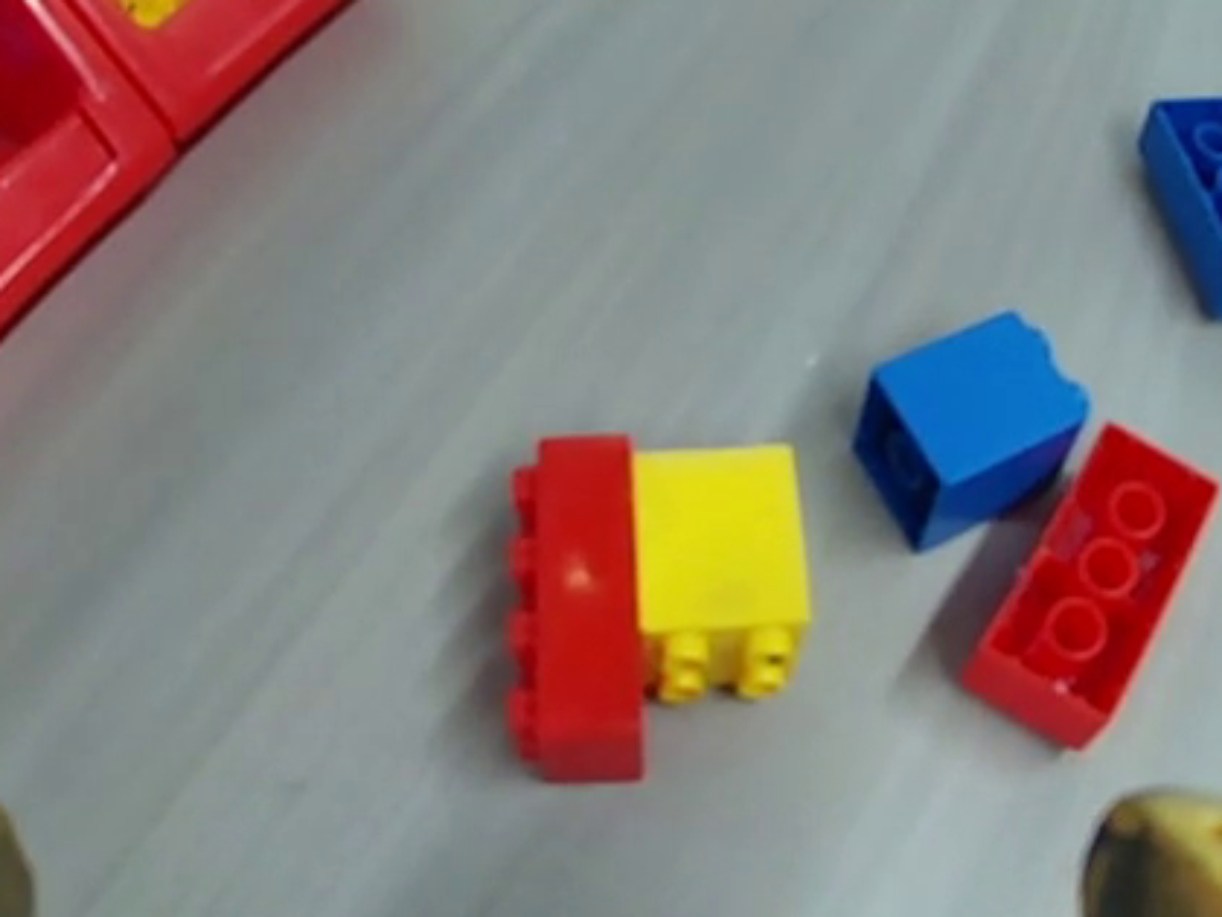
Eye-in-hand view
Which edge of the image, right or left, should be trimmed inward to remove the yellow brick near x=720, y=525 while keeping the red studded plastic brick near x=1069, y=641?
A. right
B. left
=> B
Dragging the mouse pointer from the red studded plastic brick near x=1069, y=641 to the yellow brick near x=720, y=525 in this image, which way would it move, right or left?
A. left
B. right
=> A
